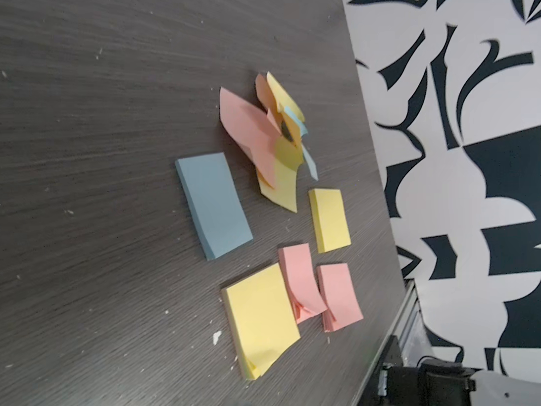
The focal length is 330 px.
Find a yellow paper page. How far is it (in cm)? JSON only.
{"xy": [265, 329], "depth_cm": 30.2}
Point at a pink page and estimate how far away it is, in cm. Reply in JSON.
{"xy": [307, 303], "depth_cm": 36.4}
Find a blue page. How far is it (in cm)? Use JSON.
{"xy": [218, 216], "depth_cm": 27.3}
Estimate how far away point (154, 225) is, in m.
0.23
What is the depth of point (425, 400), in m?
0.47
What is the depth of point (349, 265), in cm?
50.0
